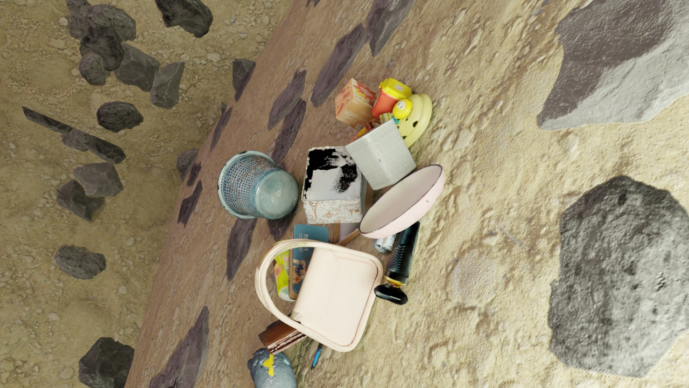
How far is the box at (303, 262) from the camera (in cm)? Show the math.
Edge pixels: (305, 224), (297, 293)
Actual span ≈ 16.1 cm
Span in pixels = √((305 - 297)² + (293 - 224)²) = 69 px
Focal length ≈ 490 px
Depth = focal length × actual span / span in pixels = 490 × 16.1 / 69 = 114.3 cm
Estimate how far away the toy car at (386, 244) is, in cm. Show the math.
Edge pixels: (373, 244), (394, 244)
Actual span ≈ 4.2 cm
Span in pixels = 394 - 373 = 21 px
Depth = focal length × actual span / span in pixels = 490 × 4.2 / 21 = 98.0 cm
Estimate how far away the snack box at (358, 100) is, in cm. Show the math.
Edge pixels: (353, 78), (353, 128)
Actual span ≈ 12.8 cm
Span in pixels = 128 - 78 = 50 px
Depth = focal length × actual span / span in pixels = 490 × 12.8 / 50 = 125.4 cm
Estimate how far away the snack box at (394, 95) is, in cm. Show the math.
Edge pixels: (372, 114), (406, 85)
Actual span ≈ 10.3 cm
Span in pixels = √((406 - 372)² + (114 - 85)²) = 45 px
Depth = focal length × actual span / span in pixels = 490 × 10.3 / 45 = 112.2 cm
